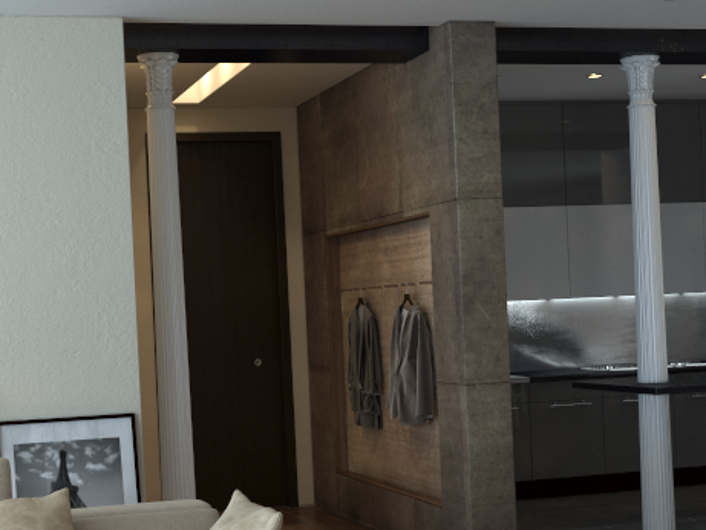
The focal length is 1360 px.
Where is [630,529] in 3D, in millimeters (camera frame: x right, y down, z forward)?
(1739, 1664, 8591)

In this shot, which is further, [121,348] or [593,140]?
[593,140]

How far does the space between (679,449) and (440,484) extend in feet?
10.0

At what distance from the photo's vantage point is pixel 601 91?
10314 millimetres

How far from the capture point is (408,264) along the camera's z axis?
845 centimetres

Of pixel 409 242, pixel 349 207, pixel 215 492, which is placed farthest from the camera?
pixel 215 492

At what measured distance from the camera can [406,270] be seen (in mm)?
8478

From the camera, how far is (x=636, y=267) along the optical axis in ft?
27.3

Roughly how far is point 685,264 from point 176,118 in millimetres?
4186

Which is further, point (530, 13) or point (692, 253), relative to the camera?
point (692, 253)

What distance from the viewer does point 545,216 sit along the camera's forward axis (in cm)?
1059

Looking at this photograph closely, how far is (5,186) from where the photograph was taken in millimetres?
6668

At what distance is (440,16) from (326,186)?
2.47 metres

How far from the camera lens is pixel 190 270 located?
32.8ft

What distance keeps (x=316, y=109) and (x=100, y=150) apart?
3.16 m

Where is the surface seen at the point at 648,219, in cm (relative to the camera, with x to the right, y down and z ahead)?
(177, -27, 829)

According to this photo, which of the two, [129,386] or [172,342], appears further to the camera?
[172,342]

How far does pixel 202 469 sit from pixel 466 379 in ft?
10.5

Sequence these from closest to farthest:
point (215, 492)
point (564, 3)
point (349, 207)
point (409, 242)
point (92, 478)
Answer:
point (92, 478) → point (564, 3) → point (409, 242) → point (349, 207) → point (215, 492)

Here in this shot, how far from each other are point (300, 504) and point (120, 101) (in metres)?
4.24

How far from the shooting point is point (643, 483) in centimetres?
828

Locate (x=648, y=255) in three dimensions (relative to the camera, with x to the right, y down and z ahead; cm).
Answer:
(177, -5, 828)

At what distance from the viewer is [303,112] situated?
10.1 metres
